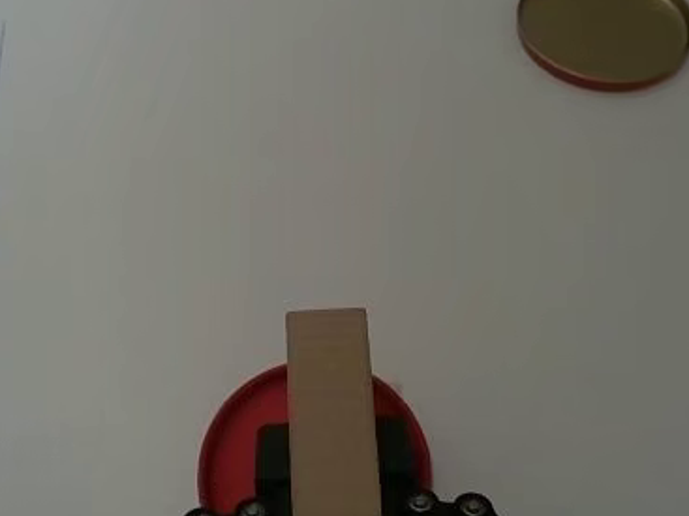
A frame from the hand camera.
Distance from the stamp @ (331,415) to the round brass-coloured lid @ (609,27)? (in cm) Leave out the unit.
21.5

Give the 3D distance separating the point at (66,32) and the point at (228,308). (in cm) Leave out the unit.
14.6

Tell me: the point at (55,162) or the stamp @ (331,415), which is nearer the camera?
stamp @ (331,415)

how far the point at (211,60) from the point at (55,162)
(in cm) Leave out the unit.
7.3

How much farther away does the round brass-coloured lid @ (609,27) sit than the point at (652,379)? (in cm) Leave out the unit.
6.6

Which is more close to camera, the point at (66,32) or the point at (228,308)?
point at (228,308)

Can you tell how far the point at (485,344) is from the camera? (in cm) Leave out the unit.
23.7

